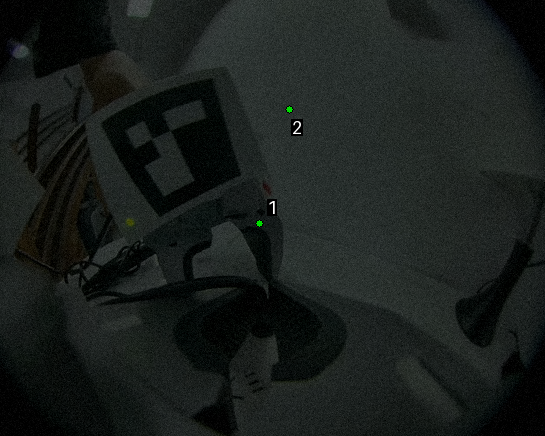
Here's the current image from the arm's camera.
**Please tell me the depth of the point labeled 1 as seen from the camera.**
About 138 mm.

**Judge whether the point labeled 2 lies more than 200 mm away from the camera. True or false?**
True.

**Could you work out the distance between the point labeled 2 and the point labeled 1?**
Estimated: 321 mm.

